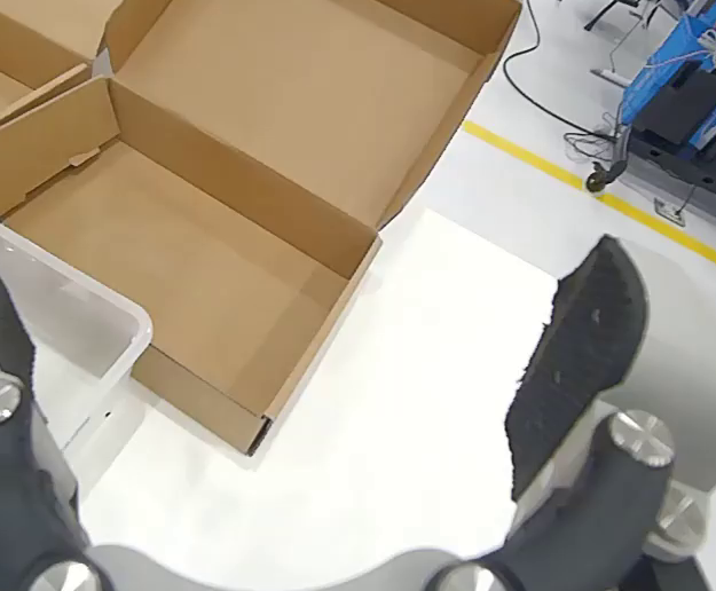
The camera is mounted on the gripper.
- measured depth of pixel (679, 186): 2.3 meters
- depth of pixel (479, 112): 2.1 meters
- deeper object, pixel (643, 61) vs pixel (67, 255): pixel (643, 61)
